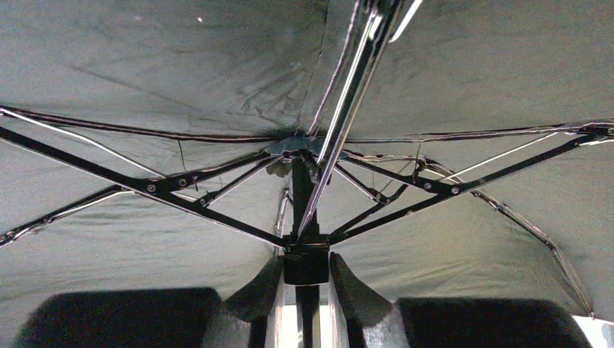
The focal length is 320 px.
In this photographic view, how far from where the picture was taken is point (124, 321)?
0.031m

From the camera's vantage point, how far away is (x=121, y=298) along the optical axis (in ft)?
0.111

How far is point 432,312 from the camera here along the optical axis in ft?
0.105

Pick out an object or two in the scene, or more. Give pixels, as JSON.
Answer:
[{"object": "canopy", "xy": [181, 87]}, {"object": "runner", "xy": [305, 254]}]

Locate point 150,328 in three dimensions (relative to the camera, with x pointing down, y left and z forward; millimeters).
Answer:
(15, 16, 31)

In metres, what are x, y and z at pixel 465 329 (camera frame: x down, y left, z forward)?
(0.015, -0.015, 0.031)

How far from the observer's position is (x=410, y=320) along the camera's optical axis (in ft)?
0.103

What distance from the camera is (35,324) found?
3.2 centimetres

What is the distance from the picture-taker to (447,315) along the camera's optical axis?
0.032 meters

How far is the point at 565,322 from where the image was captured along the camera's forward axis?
0.104 feet

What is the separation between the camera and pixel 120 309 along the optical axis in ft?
0.107

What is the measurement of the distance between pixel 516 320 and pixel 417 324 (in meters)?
0.010

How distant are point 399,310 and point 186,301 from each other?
0.023m
